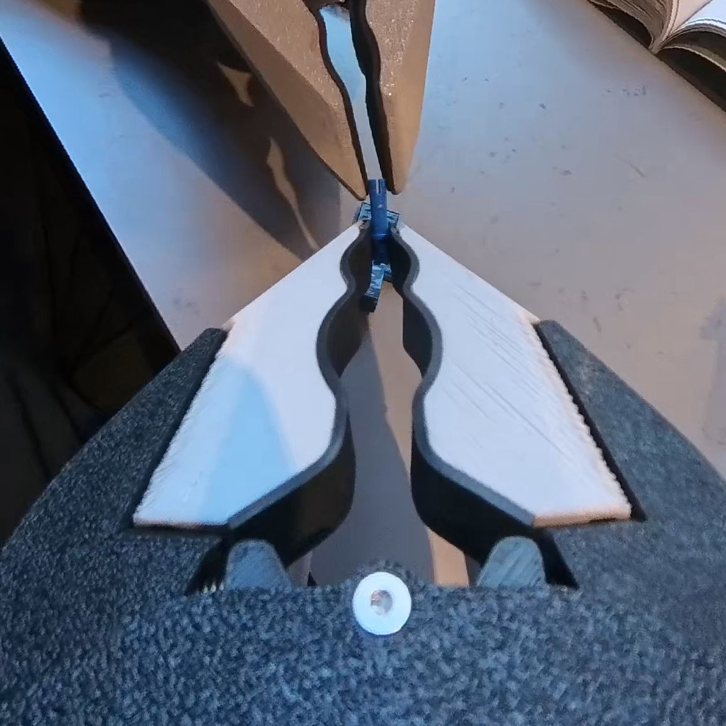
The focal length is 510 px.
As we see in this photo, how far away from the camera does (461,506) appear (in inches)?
2.87

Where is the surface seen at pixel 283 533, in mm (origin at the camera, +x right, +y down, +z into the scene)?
(-10, 21, 73)

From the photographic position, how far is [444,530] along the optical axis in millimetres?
80

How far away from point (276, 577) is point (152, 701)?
0.050 ft

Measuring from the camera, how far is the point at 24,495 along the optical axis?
0.779ft

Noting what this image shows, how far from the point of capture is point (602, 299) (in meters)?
0.212

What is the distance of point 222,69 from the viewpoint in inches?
8.30

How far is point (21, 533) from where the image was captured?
0.068 meters

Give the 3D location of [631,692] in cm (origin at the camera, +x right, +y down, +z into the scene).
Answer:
(2.4, 2.9, 5.0)

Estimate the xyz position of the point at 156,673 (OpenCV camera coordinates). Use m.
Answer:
(-0.019, 0.027, 0.053)

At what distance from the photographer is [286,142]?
0.678 feet

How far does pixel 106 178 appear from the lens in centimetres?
18.7

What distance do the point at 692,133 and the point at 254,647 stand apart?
0.322 m

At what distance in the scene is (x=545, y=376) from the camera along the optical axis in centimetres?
8.5
